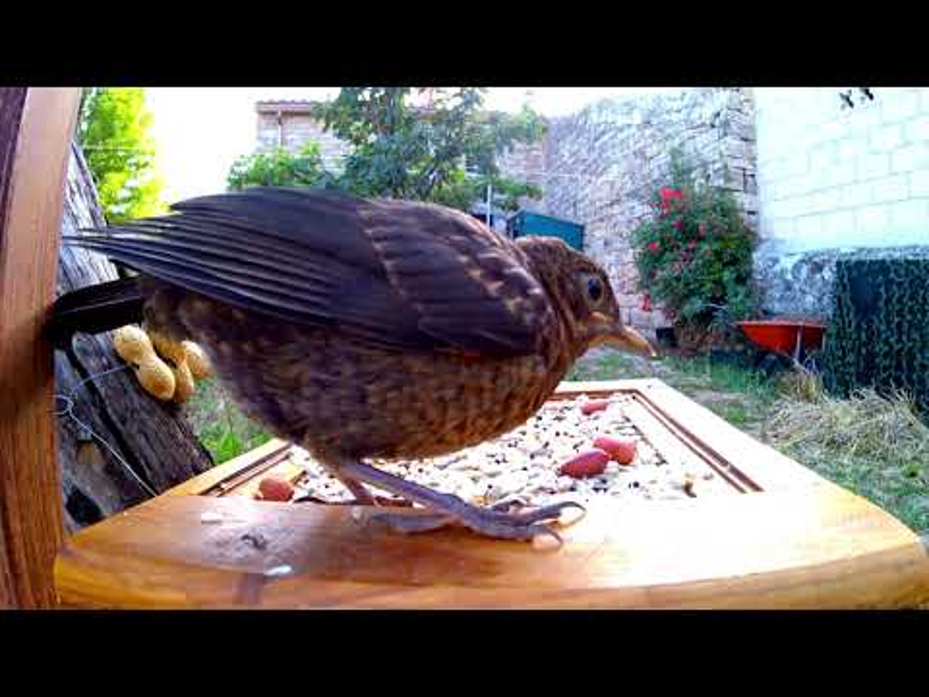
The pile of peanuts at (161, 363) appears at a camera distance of 44.3 centimetres.
